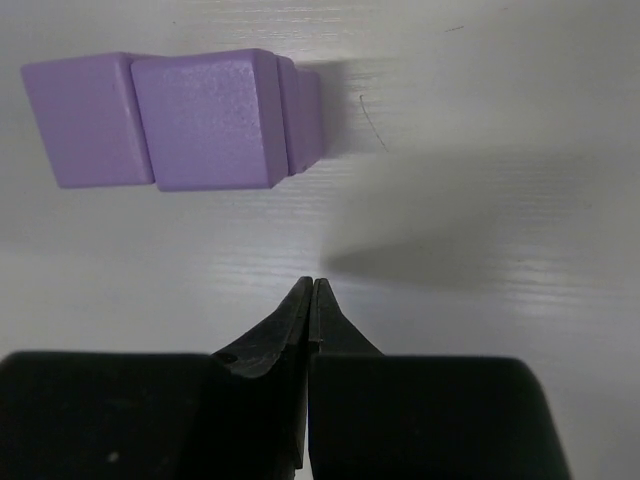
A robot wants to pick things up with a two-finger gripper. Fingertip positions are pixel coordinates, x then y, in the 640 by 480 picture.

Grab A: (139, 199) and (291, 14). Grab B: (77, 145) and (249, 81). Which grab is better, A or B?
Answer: A

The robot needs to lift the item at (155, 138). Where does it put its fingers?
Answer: [[193, 15], [214, 202]]

